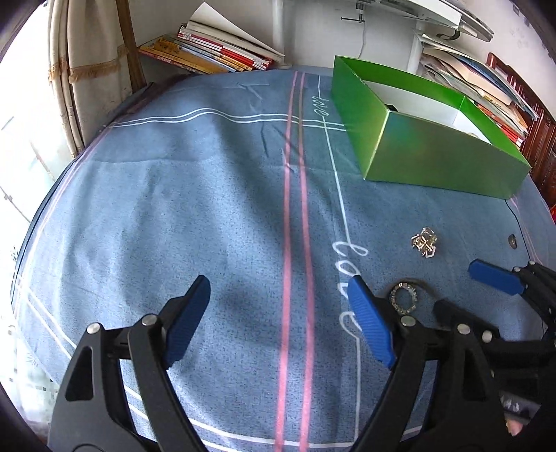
<question>The spot at 168,57 is how far from the camera? Give it in centimetres.</question>
<answer>31 centimeters</answer>
<question>What is the depth value of the blue cloth near 209,209? Give it in centimetres.</question>
<answer>16 centimeters</answer>
<question>Work out how far the shiny green box near 434,156 is from the camera's viewpoint. Give it in centimetres.</question>
<answer>15 centimeters</answer>
<question>What distance separates the spot at 310,164 from the camera? Give it in centimetres.</question>
<answer>19 centimeters</answer>
